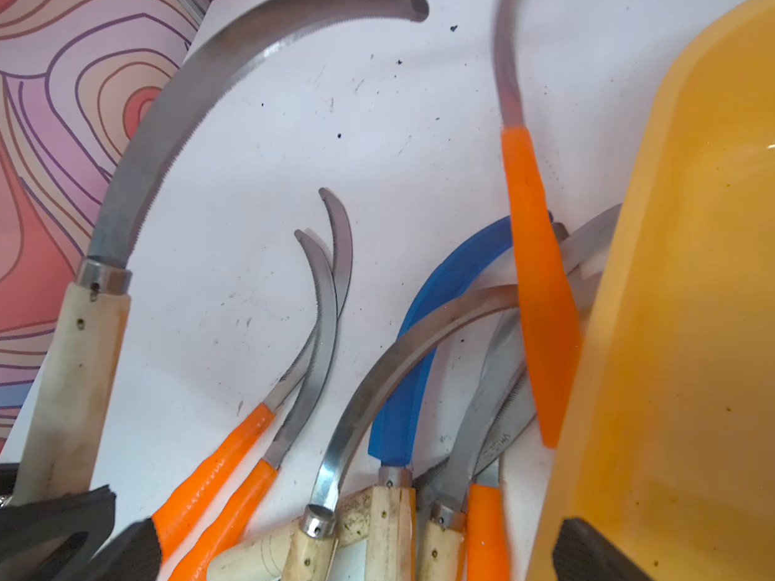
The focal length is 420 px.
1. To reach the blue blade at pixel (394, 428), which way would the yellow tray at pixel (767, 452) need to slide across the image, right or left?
Left.
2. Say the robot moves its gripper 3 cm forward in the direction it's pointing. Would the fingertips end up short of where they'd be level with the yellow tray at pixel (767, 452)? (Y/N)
Y.
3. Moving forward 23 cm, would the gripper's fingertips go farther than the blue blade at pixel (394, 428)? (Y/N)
Y.
